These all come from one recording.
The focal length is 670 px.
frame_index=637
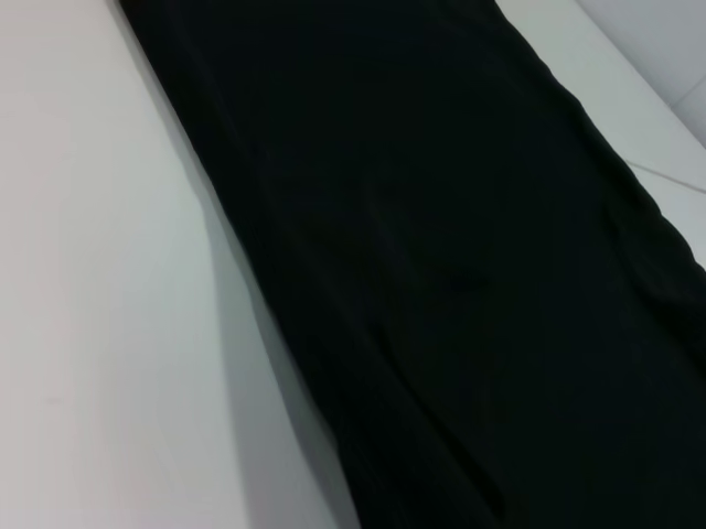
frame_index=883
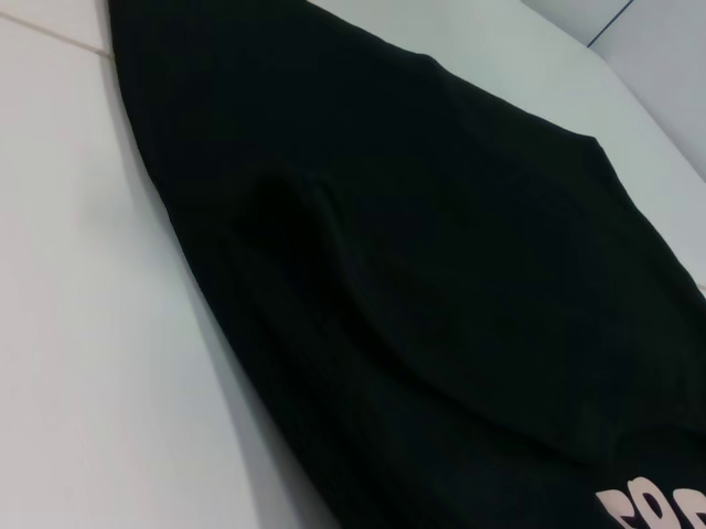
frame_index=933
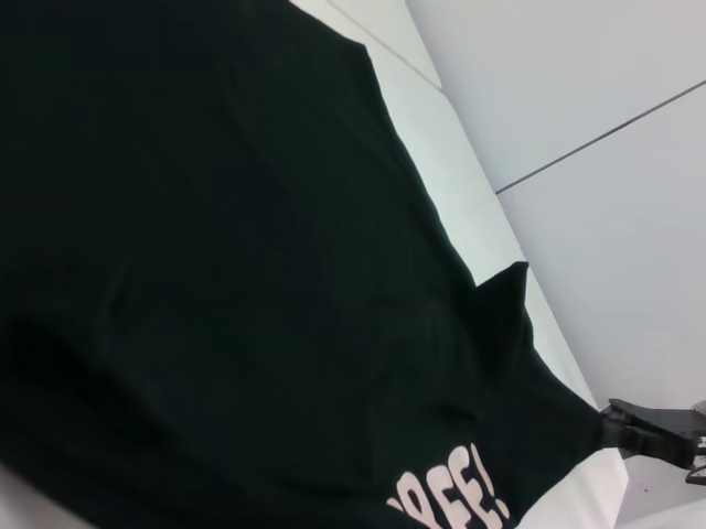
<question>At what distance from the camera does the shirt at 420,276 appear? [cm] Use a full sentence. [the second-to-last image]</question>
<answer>From where the picture was taken, the shirt at 420,276 is about 34.0 centimeters away.</answer>
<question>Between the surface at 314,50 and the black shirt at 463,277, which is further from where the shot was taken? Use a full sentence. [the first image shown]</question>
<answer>Measured from the camera, the farther of the black shirt at 463,277 and the surface at 314,50 is the surface at 314,50.</answer>
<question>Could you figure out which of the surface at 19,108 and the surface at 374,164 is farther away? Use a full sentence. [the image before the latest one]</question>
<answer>Between the surface at 374,164 and the surface at 19,108, the one that lies farther from the camera is the surface at 374,164.</answer>
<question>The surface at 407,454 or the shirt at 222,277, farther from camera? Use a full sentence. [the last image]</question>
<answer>Between the surface at 407,454 and the shirt at 222,277, the greater distance from the camera belongs to the surface at 407,454.</answer>
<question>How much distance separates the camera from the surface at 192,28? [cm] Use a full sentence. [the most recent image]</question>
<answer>The distance between the lens and the surface at 192,28 is 39.0 centimeters.</answer>
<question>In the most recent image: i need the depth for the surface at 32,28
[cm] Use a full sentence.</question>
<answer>The picture puts the surface at 32,28 at a depth of 28.3 centimeters.</answer>
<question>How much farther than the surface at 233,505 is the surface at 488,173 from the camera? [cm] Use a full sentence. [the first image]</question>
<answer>The distance from the camera to the surface at 488,173 minus the distance to the surface at 233,505 comes out to 26.3 centimeters.</answer>
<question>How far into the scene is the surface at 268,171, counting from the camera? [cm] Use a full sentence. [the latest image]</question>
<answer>The distance between the lens and the surface at 268,171 is 38.5 centimeters.</answer>
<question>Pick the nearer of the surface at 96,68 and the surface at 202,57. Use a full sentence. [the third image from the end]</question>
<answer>In the depth comparison of the surface at 96,68 and the surface at 202,57, the closer one is the surface at 96,68.</answer>
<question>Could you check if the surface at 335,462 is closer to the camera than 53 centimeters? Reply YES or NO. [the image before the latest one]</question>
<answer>YES</answer>
